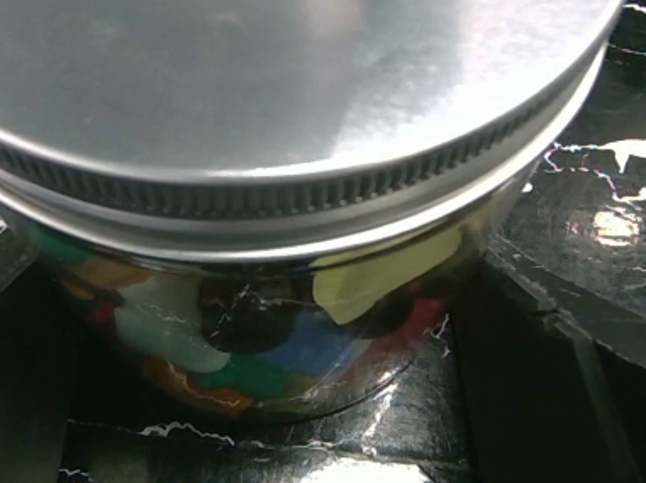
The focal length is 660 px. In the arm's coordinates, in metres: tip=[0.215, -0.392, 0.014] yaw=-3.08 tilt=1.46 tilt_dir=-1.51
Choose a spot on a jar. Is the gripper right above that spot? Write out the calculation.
Jar: pixel (251, 17)
Spot straight below the gripper: (277, 241)
Error right in the image ≈ 0.002 m
Error up in the image ≈ -0.024 m, ignoring height (the point only appears above the landing spot because of the viewpoint)
Image right, in the arm's axes = (cos(yaw), sin(yaw)) = (cos(-3.08), sin(-3.08)) = (-0.998, -0.062)
Image up, in the arm's axes = (-sin(yaw), cos(yaw)) = (0.062, -0.998)
Move = error right × image right + error up × image up = 0.002 × (-0.998, -0.062) + (-0.024) × (0.062, -0.998) = (-0.003, 0.024) m
Target = tip + move = (0.215, -0.392) + (-0.003, 0.024) = (0.212, -0.368) m
Length of the move = √((-0.003)² + 0.024²) = 0.024 m
Lined up (within 0.02 m)? 0.024 ≥ 0.02, so no
